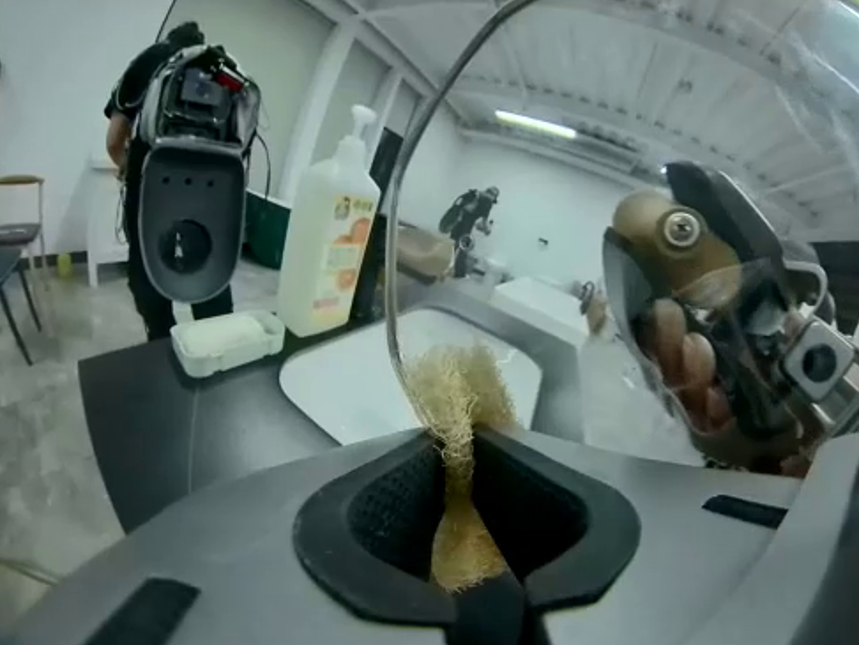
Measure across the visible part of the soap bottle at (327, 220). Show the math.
Actual span: about 10.0 cm
Edges: (292, 211), (368, 231)
Span in pixels = sqrt((368 - 292)^2 + (231 - 211)^2) = 79 px
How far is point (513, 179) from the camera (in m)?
4.601
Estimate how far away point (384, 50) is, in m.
2.599
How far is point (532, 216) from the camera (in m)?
4.635
